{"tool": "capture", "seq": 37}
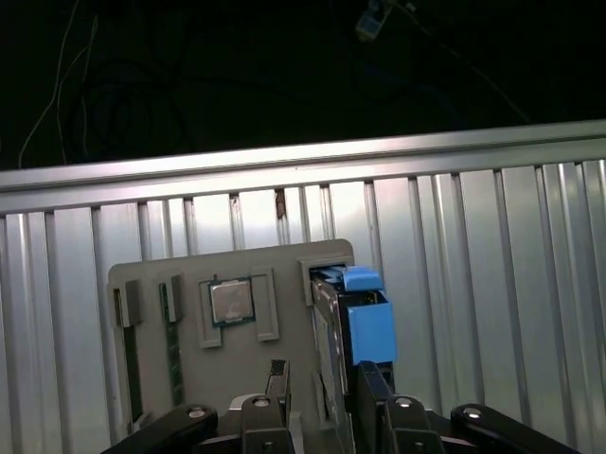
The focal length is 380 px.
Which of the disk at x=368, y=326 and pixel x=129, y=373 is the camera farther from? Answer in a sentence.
It would be pixel x=129, y=373.
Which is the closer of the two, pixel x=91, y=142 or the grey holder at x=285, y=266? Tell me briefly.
the grey holder at x=285, y=266
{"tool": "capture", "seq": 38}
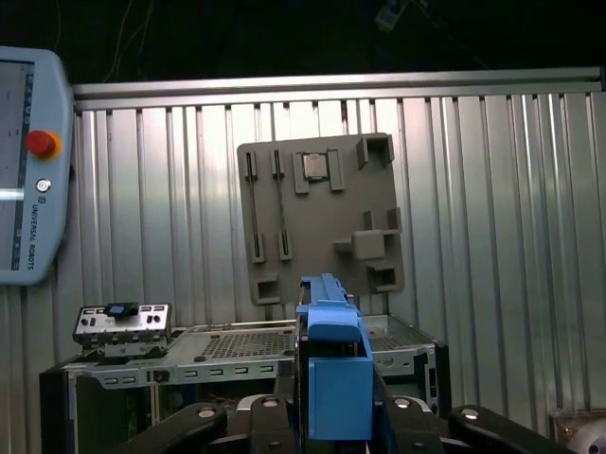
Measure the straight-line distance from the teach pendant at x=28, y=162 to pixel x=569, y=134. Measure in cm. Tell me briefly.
Estimated: 72.4cm.
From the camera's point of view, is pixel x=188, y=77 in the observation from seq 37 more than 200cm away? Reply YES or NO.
NO
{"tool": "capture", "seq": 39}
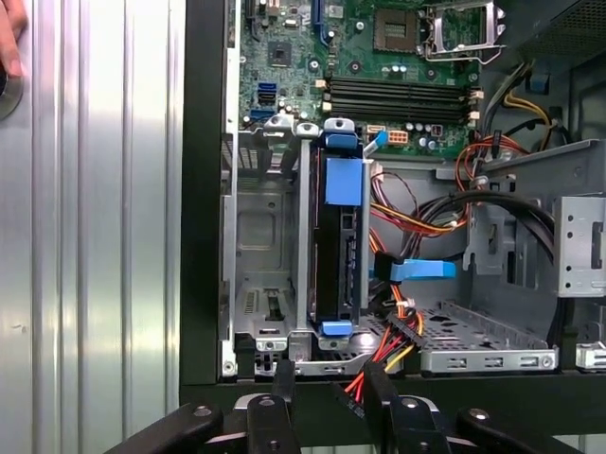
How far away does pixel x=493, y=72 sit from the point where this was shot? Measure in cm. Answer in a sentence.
I'd estimate 38.4cm.
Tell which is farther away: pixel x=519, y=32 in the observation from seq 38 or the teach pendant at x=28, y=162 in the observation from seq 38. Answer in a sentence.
Pixel x=519, y=32 in the observation from seq 38 is more distant.
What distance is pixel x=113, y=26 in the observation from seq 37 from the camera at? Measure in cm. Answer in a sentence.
Its depth is about 111.8cm.
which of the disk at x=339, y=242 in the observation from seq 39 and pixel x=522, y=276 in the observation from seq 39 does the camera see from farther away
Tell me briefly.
Farther: pixel x=522, y=276 in the observation from seq 39
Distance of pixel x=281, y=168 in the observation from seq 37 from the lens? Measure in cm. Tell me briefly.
Roughly 33.0cm from the viewpoint.
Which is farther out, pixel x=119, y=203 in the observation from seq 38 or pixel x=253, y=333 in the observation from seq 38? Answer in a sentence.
Pixel x=119, y=203 in the observation from seq 38, it's more distant.
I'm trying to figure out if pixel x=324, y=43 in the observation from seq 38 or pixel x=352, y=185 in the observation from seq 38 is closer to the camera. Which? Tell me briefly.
Looks like pixel x=352, y=185 in the observation from seq 38.
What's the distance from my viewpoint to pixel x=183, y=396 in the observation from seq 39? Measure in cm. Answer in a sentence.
The depth is 18.8cm.
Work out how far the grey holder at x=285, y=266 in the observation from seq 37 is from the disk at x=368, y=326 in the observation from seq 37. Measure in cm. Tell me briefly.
Straight line: 15.6cm.
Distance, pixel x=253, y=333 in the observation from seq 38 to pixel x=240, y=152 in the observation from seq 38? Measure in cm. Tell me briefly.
About 23.2cm apart.
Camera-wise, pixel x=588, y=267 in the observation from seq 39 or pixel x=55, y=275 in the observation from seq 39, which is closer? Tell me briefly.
pixel x=588, y=267 in the observation from seq 39
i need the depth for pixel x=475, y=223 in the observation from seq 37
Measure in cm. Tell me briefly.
33.6cm or so.
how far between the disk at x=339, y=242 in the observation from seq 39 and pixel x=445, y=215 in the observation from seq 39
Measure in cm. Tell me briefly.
Best guess: 16.0cm.
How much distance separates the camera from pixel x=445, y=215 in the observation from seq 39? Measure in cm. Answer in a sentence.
I'd say 33.6cm.
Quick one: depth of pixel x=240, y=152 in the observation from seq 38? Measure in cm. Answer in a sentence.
The depth is 49.5cm.
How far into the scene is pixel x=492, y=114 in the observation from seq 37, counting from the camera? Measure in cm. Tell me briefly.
Maybe 112.8cm.
